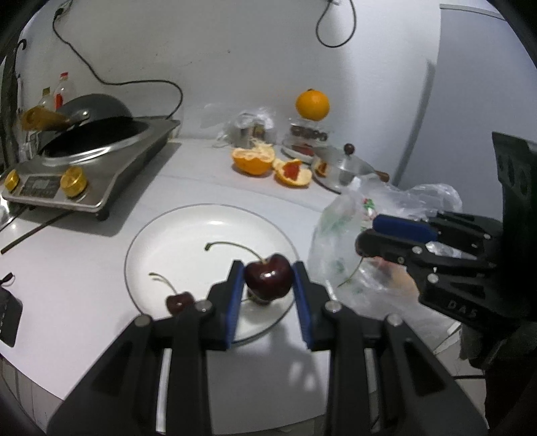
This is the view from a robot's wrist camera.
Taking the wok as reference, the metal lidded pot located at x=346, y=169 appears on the right side in the photo.
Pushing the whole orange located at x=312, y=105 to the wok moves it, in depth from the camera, closer
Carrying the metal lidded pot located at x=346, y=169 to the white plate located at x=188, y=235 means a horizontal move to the left in the frame.
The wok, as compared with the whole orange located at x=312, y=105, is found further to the left in the image.
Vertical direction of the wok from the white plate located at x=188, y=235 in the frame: up
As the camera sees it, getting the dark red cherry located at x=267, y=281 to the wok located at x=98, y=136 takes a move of 32.9 cm to the left, 19.1 cm up and 16.7 cm forward.
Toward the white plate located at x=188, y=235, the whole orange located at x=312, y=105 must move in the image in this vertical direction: down.
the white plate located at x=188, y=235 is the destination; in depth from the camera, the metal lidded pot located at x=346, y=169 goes closer
